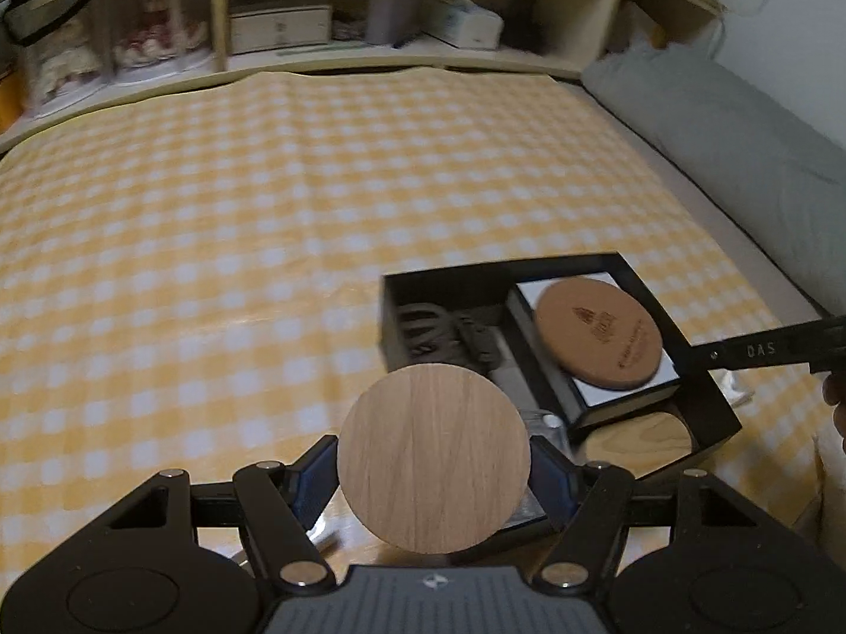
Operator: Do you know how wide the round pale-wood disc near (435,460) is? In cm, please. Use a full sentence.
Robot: The estimated width of the round pale-wood disc near (435,460) is 5.9 cm.
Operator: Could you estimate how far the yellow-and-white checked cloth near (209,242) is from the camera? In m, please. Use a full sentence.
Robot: Along the camera's viewing axis, the yellow-and-white checked cloth near (209,242) is 0.347 m out.
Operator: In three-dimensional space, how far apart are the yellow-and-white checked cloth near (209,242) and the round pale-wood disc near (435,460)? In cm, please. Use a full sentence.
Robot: The distance from the yellow-and-white checked cloth near (209,242) to the round pale-wood disc near (435,460) is 31.8 cm.
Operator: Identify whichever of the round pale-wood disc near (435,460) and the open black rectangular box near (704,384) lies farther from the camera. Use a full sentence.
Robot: As for the round pale-wood disc near (435,460) and the open black rectangular box near (704,384), the farther away is the open black rectangular box.
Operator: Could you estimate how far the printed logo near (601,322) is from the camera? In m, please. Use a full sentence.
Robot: The distance from the camera to the printed logo near (601,322) is 0.286 m.
